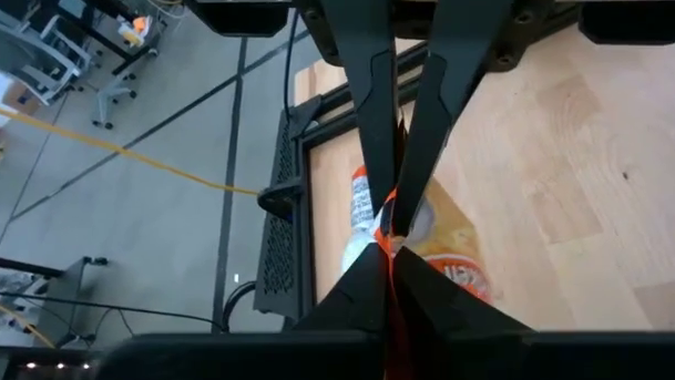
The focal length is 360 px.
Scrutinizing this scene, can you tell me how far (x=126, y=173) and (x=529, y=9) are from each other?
3.281m

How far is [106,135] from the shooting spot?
11.389 feet

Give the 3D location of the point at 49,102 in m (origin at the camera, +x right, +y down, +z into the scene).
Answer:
(-2.630, -0.799, 3.317)

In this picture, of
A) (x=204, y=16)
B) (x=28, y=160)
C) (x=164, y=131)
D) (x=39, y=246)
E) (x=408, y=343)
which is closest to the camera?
(x=408, y=343)

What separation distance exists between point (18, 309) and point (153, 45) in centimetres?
255.0

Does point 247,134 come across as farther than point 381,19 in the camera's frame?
Yes

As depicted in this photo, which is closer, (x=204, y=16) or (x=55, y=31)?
(x=204, y=16)

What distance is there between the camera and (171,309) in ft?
6.257

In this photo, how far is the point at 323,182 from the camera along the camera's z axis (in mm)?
495

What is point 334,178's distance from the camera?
48.7cm

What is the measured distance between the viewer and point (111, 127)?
11.493 feet

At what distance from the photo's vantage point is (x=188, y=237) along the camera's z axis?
6.836ft

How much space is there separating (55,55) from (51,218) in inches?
57.23

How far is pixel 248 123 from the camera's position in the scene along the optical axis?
7.265ft

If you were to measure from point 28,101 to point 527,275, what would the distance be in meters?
6.476

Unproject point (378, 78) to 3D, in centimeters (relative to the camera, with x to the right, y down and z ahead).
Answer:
(1.2, -3.1, 10.0)

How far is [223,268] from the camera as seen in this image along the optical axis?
181.5cm
